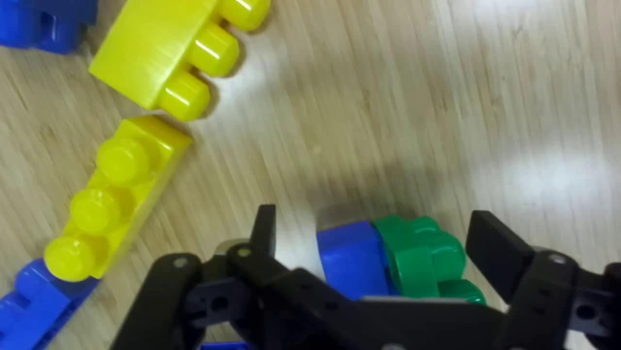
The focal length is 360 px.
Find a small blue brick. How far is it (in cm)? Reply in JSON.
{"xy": [350, 243], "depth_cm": 19.5}
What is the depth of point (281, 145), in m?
0.23
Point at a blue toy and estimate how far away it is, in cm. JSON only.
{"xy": [40, 305], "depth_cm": 22.5}
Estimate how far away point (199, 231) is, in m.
0.25
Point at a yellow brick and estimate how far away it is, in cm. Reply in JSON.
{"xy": [138, 156], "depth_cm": 18.2}
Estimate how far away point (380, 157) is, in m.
0.23
